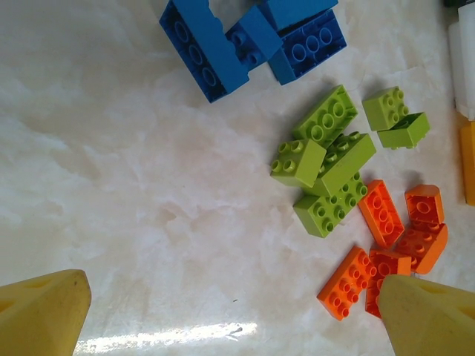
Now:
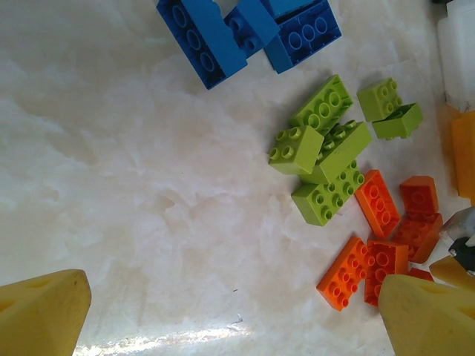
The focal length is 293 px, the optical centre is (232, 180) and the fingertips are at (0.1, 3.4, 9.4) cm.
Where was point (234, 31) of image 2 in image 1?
[237, 45]
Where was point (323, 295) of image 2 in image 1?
[323, 305]
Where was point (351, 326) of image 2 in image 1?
[351, 335]
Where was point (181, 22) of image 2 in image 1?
[183, 38]
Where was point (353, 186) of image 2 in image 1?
[356, 198]
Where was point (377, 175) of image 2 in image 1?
[381, 185]
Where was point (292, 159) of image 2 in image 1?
[294, 172]
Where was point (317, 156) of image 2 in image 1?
[319, 170]
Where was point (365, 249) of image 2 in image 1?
[367, 259]
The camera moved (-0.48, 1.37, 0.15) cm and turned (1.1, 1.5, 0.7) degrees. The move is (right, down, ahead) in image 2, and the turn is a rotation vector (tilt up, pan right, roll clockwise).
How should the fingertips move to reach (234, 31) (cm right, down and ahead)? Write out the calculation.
In image 1: (237, 45)
Lens distortion: small
Corrected for the turn = (237, 45) rotated by (-1.1, -1.5, -0.7) degrees = (228, 52)
Shift in y = 52 - 31 = 21 px
Pixels from centre = 52 - 180 = -128 px
Depth = (focal length * move down - pixels from centre * move ahead) / shift = (293 * 1.37 - (-128) * 0.15) / 21 = (401.41 - (-19.2)) / 21 = 420.61 / 21 = 20.0 cm
Right of the camera = (x - centre x) * depth / focal length = (234 - 232) * 20.0 / 293 = 0.1 cm
Down from the camera = (y - centre y) * depth / focal length = (31 - 180) * 20.0 / 293 = -10.2 cm
From the fingertips = (right, down, depth) - fingertips = (0.1, -10.2, 20.0) - (0.1, 3.4, 9.4) = (0.0, -13.6, 10.6) cm
Is that point where the fingertips would close? no
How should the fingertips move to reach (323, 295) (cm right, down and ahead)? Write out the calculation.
In image 1: (323, 305)
Lens distortion: small
Corrected for the turn = (323, 305) rotated by (-1.1, -1.5, -0.7) degrees = (317, 310)
Shift in y = 310 - 295 = 15 px
Pixels from centre = 310 - 180 = 130 px
Depth = (focal length * move down - pixels from centre * move ahead) / shift = (293 * 1.37 - 130 * 0.15) / 15 = (401.41 - 19.5) / 15 = 381.91 / 15 = 25.5 cm
Right of the camera = (x - centre x) * depth / focal length = (323 - 232) * 25.5 / 293 = 7.9 cm
Down from the camera = (y - centre y) * depth / focal length = (295 - 180) * 25.5 / 293 = 10.0 cm
From the fingertips = (right, down, depth) - fingertips = (7.9, 10.0, 25.5) - (0.1, 3.4, 9.4) = (7.8, 6.6, 16.1) cm
Is that point where the fingertips would close? no
